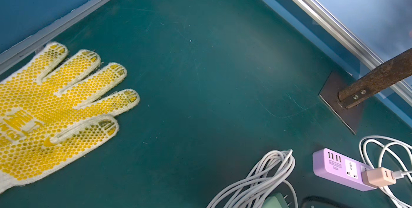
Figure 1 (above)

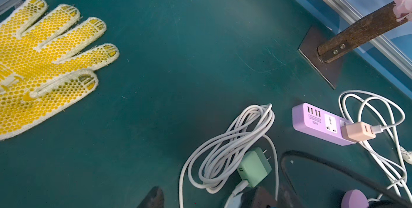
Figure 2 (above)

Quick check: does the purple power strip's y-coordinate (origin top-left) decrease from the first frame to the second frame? Yes
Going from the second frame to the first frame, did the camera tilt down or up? Up
